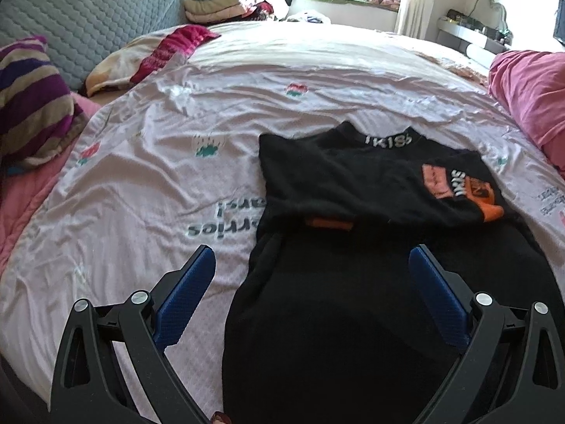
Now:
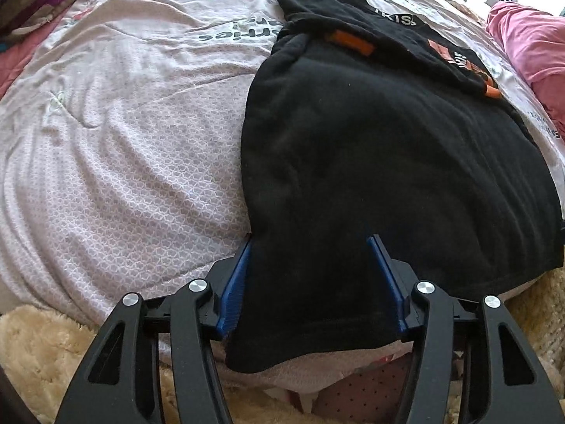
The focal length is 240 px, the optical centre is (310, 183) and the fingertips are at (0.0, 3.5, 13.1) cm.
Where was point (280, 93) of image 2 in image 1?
[249, 332]
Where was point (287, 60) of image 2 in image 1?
[257, 287]
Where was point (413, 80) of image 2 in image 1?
[395, 254]
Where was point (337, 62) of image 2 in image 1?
[309, 268]
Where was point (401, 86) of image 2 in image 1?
[377, 277]
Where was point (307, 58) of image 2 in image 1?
[279, 273]
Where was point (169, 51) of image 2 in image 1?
[165, 247]
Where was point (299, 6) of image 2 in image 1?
[277, 180]
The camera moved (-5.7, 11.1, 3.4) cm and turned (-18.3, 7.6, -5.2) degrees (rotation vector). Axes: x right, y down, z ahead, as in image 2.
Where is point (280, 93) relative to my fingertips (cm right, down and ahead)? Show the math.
Match in image 1: (249, 332)
Lens distortion: too large to triangulate
Depth by eye: about 13.6 cm
Right of the camera: about -1.8 cm
Down from the camera: about -5.4 cm
From the fingertips = (right, down, depth) - fingertips = (-1.8, -5.4, 13.6) - (0.0, 3.5, 13.1) = (-1.8, -8.9, 0.5) cm
Between the fingers? no
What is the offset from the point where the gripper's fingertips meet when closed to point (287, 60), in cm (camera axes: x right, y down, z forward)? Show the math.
Match in image 1: (257, 287)
Lens distortion: too large to triangulate
Depth by eye: about 15.9 cm
Right of the camera: about -1.7 cm
Down from the camera: about -8.9 cm
From the fingertips = (right, down, depth) - fingertips = (-1.7, -8.9, 15.9) - (0.0, 3.5, 13.1) = (-1.7, -12.4, 2.8) cm
Between the fingers? no
